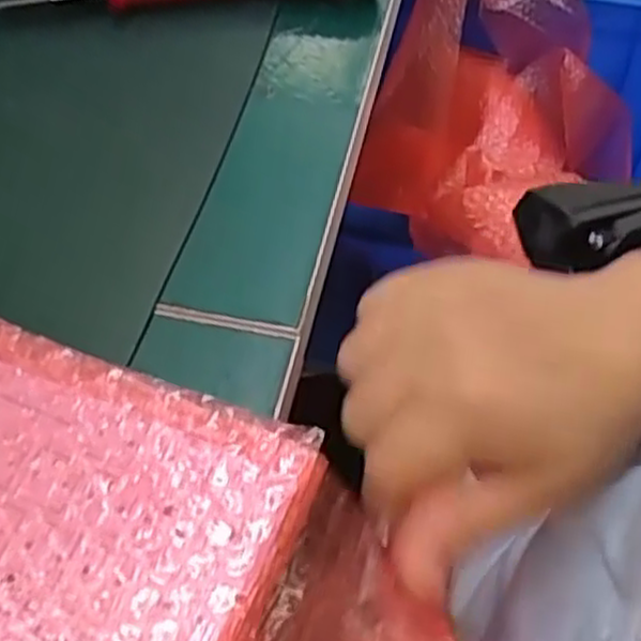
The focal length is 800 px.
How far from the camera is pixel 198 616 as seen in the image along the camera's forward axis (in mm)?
227

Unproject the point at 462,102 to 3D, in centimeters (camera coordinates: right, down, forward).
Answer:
(17.8, -27.3, 99.2)

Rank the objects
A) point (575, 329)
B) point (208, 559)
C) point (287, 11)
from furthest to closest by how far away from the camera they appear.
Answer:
1. point (287, 11)
2. point (575, 329)
3. point (208, 559)

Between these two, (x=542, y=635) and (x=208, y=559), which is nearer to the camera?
(x=208, y=559)

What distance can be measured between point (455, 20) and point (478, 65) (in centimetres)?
6.7

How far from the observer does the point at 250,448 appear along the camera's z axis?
24.9 centimetres

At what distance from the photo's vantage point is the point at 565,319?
10.42 inches

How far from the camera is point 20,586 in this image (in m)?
0.23

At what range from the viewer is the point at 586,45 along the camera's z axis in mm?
1023

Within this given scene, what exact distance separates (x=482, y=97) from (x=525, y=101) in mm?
61

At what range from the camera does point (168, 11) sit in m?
0.38

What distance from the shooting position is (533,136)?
102.8 cm

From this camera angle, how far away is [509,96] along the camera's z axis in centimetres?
101.5

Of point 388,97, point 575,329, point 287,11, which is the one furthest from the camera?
point 388,97

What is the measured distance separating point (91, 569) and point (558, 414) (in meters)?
0.14

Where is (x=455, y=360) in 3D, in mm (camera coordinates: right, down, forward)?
(42, 12, 247)

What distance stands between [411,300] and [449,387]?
0.141 feet

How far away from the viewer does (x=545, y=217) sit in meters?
0.31

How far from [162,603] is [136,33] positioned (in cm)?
26.6

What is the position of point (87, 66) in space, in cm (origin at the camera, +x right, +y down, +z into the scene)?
(-10.7, -11.7, 37.5)

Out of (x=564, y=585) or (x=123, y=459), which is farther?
(x=564, y=585)

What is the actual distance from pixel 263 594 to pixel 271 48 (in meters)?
0.26

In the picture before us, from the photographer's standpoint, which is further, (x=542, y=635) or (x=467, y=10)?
(x=467, y=10)
